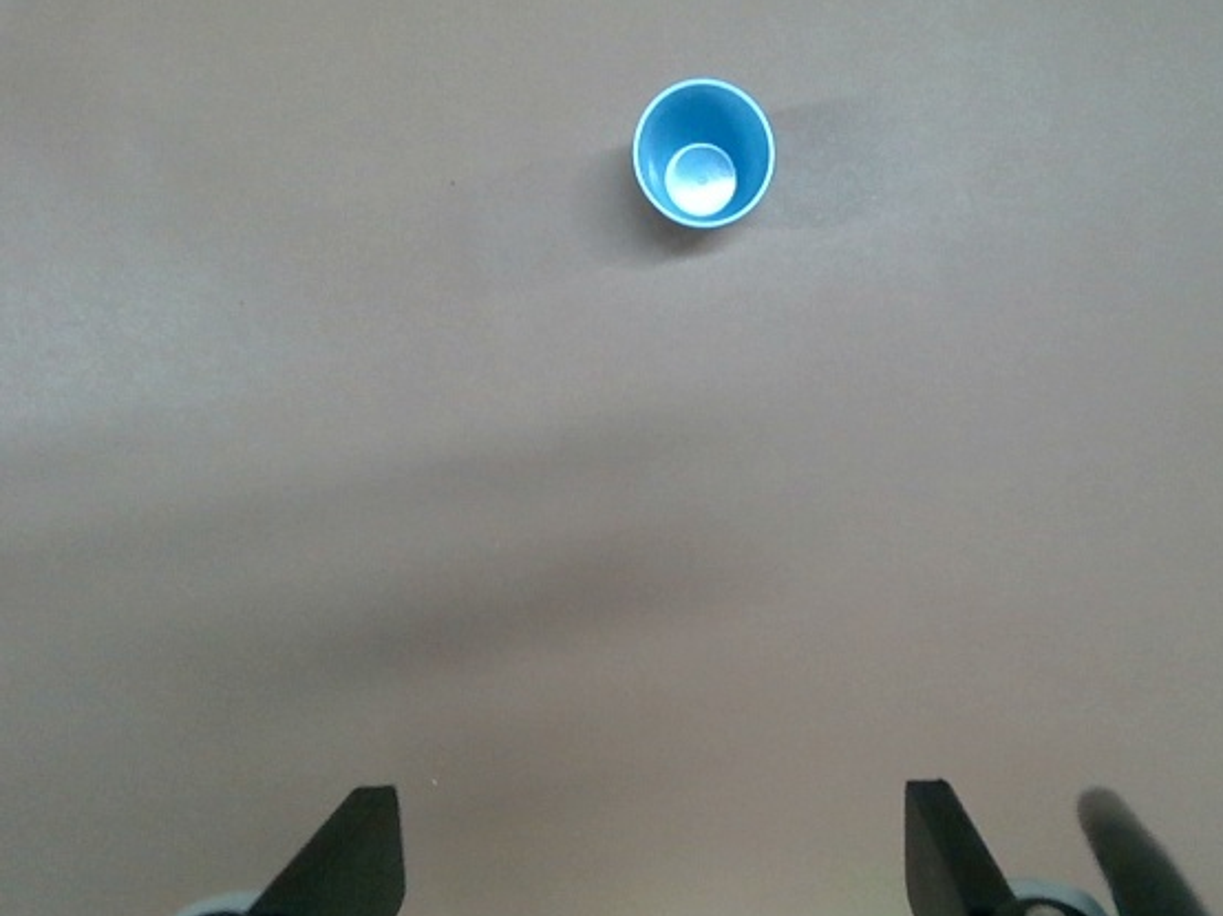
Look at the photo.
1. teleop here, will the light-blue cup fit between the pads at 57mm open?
Nope.
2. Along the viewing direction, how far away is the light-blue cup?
It's about 567mm away.
